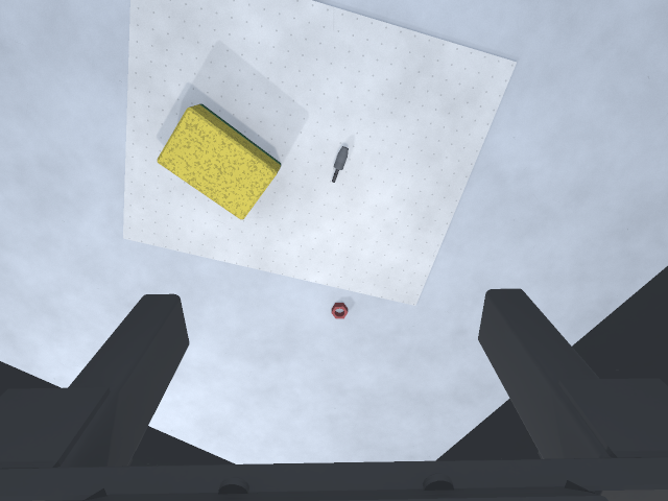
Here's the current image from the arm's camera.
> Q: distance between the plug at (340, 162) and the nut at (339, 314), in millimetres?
172 mm or so.
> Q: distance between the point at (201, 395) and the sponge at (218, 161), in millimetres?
315 mm or so.
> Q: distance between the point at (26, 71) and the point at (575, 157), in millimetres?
497 mm or so.
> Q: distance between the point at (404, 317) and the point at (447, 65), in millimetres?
260 mm or so.
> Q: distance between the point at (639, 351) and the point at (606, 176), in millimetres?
1639 mm or so.
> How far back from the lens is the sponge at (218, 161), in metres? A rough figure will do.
Maybe 0.34 m.
